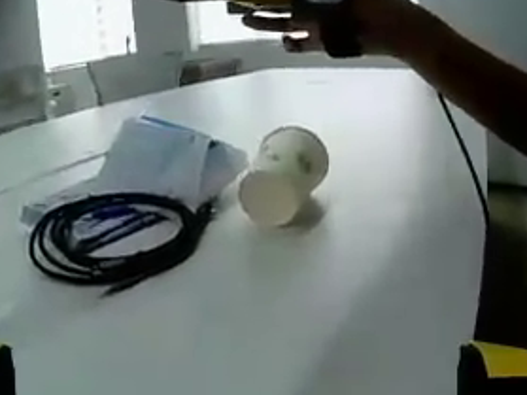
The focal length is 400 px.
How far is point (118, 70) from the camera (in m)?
2.09
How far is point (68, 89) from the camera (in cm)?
388.2
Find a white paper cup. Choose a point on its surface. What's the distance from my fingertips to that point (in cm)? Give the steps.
Where the fingertips would meet: at (241, 312), depth: about 12.4 cm
White paper cup: at (288, 167), depth: about 33.5 cm
Ahead = object depth - fingertip depth = 33.5 - 12.4 = 21.1 cm
Right of the fingertips: about 3.5 cm
Down from the fingertips: about -4.3 cm
Straight-line distance = sqrt(ahead^2 + right^2 + down^2) = sqrt(21.1^2 + 3.5^2 + (-4.3)^2) = 21.8 cm
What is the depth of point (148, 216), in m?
0.37
